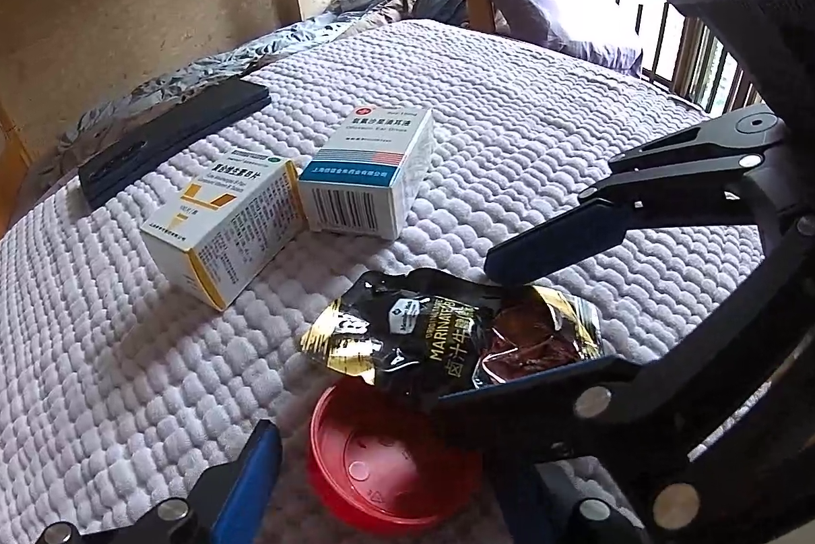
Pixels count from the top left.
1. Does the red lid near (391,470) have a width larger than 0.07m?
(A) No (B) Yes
A
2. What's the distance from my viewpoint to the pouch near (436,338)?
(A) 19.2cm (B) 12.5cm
B
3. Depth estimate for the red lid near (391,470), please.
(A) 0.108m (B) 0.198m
A
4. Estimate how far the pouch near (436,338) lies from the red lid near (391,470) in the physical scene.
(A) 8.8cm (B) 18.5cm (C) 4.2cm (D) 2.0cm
C
